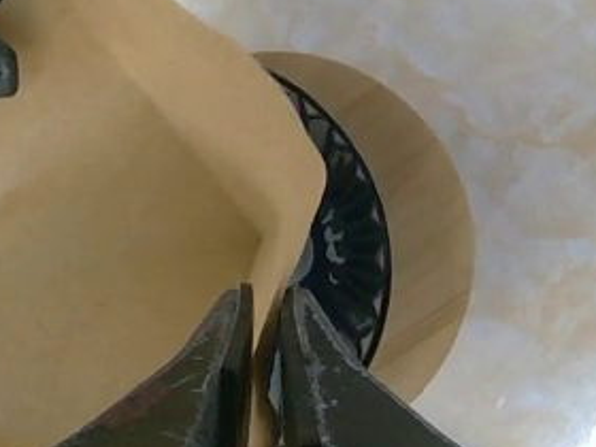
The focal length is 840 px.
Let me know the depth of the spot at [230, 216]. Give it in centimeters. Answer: It's about 17.1 cm away.
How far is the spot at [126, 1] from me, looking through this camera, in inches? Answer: It's about 6.2 in away.
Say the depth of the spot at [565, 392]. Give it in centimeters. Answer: Around 36.6 cm.
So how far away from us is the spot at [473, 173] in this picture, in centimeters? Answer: 37.3 cm from the camera.
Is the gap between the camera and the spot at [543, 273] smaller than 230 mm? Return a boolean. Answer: false
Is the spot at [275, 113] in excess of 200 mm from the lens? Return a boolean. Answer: false
